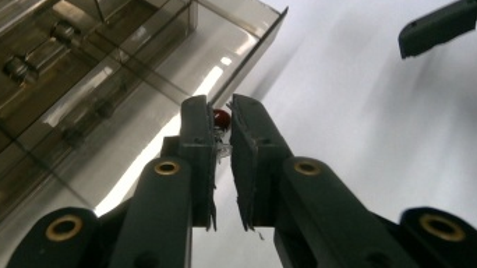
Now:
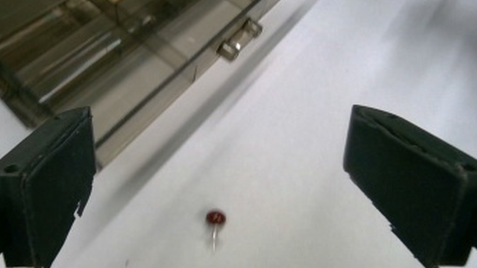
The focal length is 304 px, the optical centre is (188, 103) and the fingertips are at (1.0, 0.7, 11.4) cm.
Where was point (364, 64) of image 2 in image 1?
[344, 150]
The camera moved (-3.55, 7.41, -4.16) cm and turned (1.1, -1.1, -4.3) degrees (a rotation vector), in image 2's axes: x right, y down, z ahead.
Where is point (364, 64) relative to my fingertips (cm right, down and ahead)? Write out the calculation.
Same point in image 1: (344, 150)
Lens distortion: small
Without the rotation = (344, 150) rotated by (-1.1, 1.1, 4.3) degrees = (348, 168)
Disparity in y = 168 - 64 = 104 px
Pixels from centre = 168 - 103 = 65 px
Depth = (focal length * move down - pixels from centre * move ahead) / disparity = (304 * 7.41 - 65 * (-4.16)) / 104 = (2252.64 - (-270.4)) / 104 = 2523.04 / 104 = 24.3 cm
Right of the camera ~ 14.3 cm
Down from the camera ~ -3.1 cm
Offset = (right, down, depth) - fingertips = (14.3, -3.1, 24.3) - (1.0, 0.7, 11.4) = (13.3, -3.8, 12.9) cm
Between the fingers? no
